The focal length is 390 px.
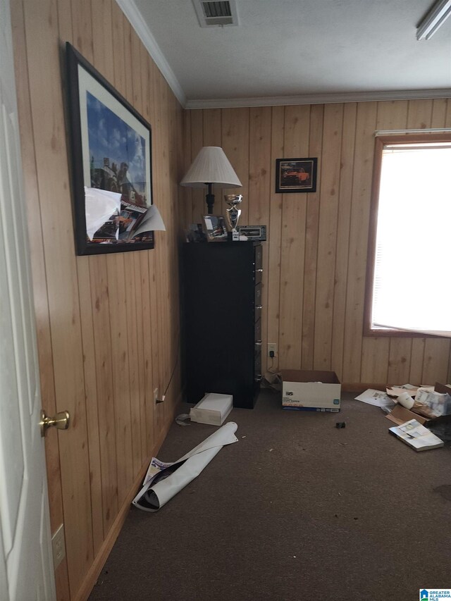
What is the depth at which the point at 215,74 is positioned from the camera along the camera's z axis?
267 cm

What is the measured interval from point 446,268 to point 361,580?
2.50m

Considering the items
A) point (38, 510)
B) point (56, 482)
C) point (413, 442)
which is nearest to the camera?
point (38, 510)

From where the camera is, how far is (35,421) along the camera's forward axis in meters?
0.76

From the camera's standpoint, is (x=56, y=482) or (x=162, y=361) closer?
(x=56, y=482)

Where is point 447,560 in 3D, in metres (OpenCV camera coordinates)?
(0.92, 1.08, 1.62)

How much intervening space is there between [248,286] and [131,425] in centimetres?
134

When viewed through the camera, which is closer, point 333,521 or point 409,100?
point 333,521

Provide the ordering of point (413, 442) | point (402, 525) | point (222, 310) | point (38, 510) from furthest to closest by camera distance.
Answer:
point (222, 310), point (413, 442), point (402, 525), point (38, 510)

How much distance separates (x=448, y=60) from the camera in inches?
97.8

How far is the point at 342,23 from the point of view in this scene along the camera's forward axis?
2049mm

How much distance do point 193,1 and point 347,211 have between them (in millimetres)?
1940

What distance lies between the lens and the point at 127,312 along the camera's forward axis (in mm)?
1909

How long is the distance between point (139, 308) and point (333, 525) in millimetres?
1424

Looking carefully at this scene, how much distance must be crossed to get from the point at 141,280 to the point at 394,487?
1.76m

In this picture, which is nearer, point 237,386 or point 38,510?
point 38,510

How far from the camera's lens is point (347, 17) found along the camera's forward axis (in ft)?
6.55

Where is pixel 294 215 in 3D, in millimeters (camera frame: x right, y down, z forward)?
(573, -711, 3273)

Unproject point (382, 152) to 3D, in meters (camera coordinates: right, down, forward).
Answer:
(1.26, -1.18, 3.14)

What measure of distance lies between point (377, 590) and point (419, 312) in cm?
231

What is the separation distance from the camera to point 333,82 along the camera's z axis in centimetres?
283

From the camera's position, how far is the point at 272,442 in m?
2.56

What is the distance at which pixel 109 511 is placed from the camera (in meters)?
1.71
